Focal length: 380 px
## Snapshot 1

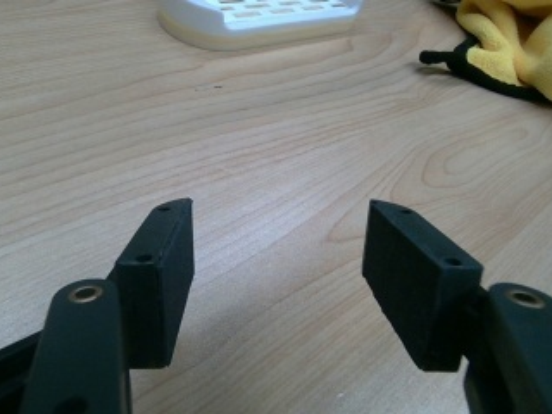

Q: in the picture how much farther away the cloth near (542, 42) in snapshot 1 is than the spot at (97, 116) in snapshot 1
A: 0.133m
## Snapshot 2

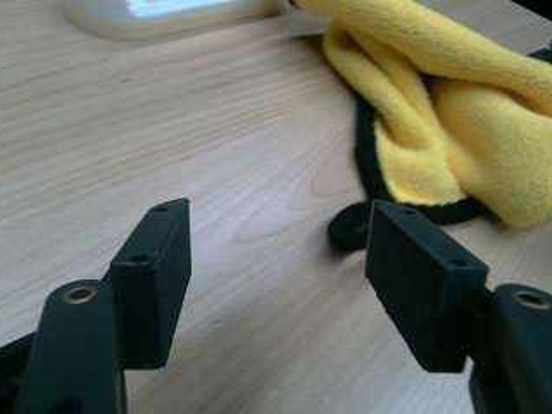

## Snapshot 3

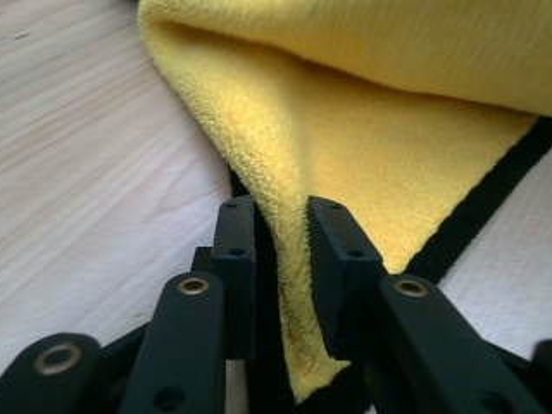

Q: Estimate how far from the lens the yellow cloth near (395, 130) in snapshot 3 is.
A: 0.136m
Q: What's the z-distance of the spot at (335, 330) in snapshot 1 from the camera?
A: 0.136m
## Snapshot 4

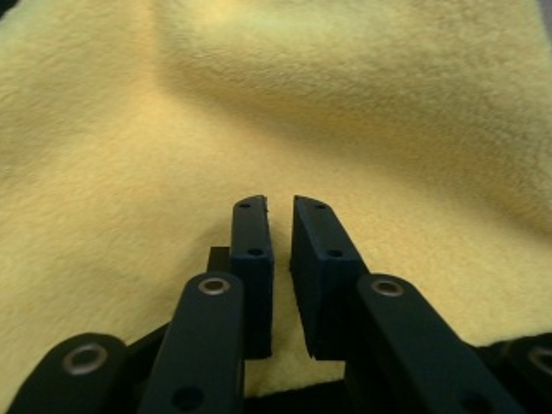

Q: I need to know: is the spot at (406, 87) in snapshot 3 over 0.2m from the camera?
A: no
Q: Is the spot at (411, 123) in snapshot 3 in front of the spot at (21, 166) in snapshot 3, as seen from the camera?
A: no
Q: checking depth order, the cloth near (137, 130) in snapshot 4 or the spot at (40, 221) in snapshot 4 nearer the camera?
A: the spot at (40, 221) in snapshot 4
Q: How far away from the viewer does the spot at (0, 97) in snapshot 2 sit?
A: 0.158m
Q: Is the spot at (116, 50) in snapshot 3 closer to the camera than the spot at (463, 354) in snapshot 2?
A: no
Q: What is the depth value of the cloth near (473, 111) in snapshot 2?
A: 0.200m
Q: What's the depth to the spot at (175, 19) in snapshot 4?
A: 0.135m
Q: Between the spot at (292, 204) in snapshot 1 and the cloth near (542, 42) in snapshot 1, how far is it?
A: 0.265m
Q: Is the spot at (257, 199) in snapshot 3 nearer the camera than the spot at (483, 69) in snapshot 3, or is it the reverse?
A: the spot at (257, 199) in snapshot 3
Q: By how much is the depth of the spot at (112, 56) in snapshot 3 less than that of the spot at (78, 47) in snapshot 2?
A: 0.043m
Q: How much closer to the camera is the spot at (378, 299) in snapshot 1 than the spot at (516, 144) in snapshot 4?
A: 0.045m
